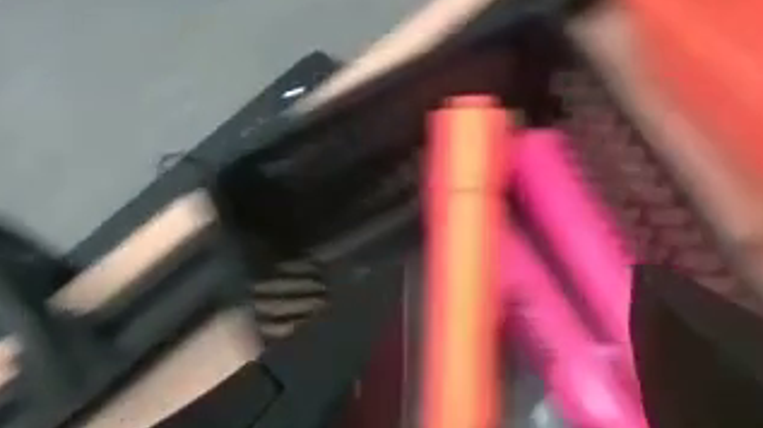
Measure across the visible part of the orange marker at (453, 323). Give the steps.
Physical size ≈ 1.9 cm
Endpoints: (426, 323), (496, 325)
Size in the image = √((496 − 426)² + (325 − 323)²) = 70 px
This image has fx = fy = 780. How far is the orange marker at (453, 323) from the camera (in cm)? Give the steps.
Distance from the camera = focal length × physical size ÷ size in the image = 780 × 1.9 ÷ 70 = 21.2 cm
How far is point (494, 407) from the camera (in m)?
0.203
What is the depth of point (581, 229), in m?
0.223
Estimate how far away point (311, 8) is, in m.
1.405
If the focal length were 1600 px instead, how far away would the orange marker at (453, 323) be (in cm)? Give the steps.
Distance from the camera = focal length × physical size ÷ size in the image = 1600 × 1.9 ÷ 70 = 43.4 cm
